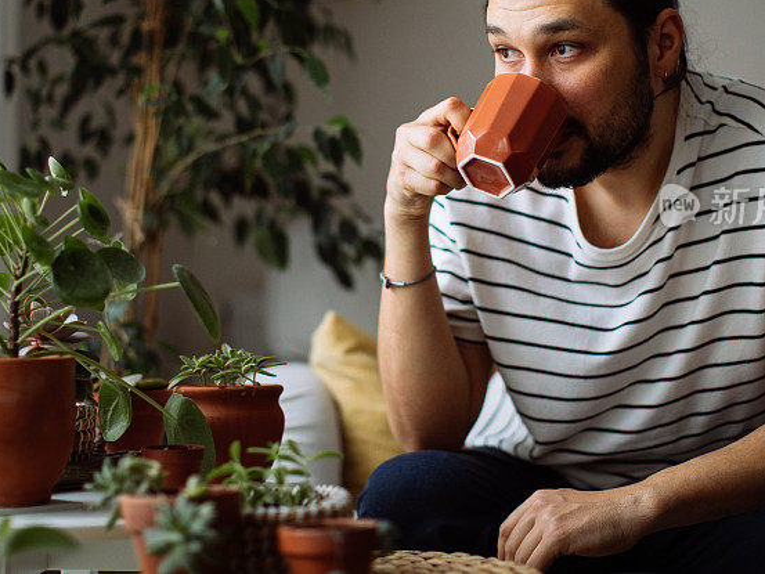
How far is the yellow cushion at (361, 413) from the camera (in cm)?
179.0
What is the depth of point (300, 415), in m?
1.70
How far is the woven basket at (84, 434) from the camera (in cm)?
83.8
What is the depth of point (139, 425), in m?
0.85
